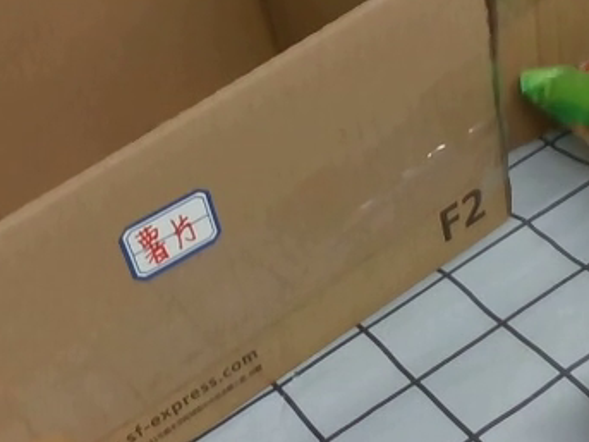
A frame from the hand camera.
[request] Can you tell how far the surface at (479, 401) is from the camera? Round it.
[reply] about 44 cm
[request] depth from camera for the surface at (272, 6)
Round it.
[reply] about 60 cm
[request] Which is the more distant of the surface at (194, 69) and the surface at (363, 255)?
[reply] the surface at (194, 69)
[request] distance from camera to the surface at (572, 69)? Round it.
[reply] about 52 cm
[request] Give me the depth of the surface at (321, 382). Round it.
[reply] about 46 cm
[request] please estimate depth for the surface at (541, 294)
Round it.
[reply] about 47 cm
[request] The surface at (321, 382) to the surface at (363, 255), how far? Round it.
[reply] about 6 cm
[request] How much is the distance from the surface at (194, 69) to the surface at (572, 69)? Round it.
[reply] about 21 cm
